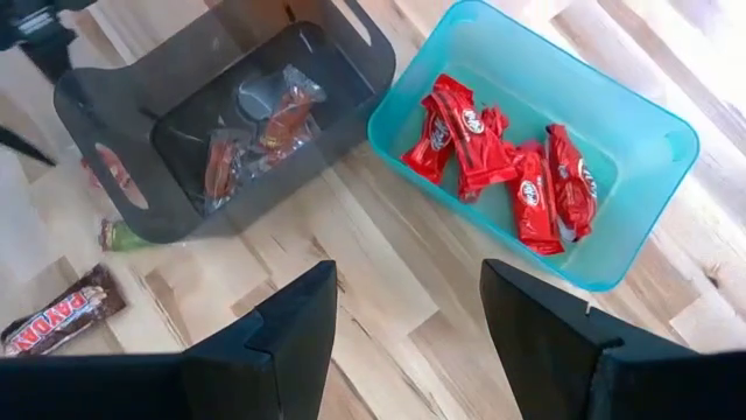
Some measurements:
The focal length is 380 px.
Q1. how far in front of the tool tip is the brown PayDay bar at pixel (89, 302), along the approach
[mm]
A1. Approximately 151 millimetres.

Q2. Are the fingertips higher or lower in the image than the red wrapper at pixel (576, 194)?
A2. The fingertips are lower in the image.

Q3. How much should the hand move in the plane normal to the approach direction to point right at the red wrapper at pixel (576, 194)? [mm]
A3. To center the red wrapper at pixel (576, 194) on the tool axis, the gripper moves 133 millimetres to the right and 29 millimetres down.

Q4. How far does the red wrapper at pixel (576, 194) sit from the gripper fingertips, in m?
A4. Roughly 0.217 metres.

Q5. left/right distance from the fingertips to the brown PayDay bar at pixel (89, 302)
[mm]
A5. Roughly 237 millimetres to the left for the brown PayDay bar at pixel (89, 302).

